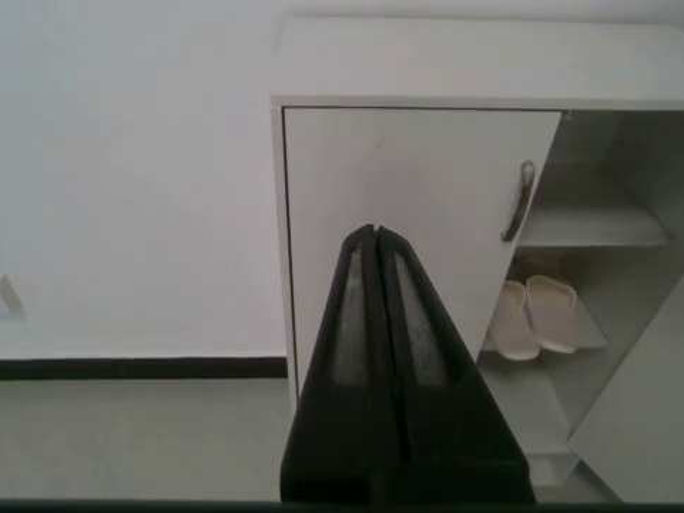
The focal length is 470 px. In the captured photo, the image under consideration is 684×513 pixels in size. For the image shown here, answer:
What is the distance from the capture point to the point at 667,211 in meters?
0.549

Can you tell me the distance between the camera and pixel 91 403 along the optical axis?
2.903 ft

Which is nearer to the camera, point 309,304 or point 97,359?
point 309,304

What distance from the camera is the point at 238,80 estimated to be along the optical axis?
57.3cm

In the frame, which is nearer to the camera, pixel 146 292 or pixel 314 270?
pixel 314 270

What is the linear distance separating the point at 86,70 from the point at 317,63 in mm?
334

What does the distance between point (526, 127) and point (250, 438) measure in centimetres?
72.3

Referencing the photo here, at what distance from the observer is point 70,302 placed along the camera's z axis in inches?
31.34

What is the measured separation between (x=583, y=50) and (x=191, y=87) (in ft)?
1.438

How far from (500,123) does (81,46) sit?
0.483 m

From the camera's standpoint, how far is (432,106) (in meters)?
0.353

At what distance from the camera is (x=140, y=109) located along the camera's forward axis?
59.2 cm

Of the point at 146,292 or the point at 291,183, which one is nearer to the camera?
the point at 291,183

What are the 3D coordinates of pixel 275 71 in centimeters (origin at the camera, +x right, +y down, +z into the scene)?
(-5.3, -14.8, 37.6)

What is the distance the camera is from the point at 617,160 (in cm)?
64.3

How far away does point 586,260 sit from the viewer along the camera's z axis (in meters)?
0.713

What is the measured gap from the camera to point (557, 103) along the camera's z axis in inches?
14.10

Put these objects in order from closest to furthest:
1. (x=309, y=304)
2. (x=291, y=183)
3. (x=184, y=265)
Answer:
(x=291, y=183) < (x=309, y=304) < (x=184, y=265)

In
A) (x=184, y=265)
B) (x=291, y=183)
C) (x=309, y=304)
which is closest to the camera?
(x=291, y=183)

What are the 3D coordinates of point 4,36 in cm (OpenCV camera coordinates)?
(-38.7, -25.3, 53.3)

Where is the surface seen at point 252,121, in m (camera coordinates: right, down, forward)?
(-0.116, -0.175, 0.607)

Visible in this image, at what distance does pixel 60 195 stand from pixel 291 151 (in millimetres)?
471

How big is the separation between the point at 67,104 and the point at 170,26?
17.2 cm
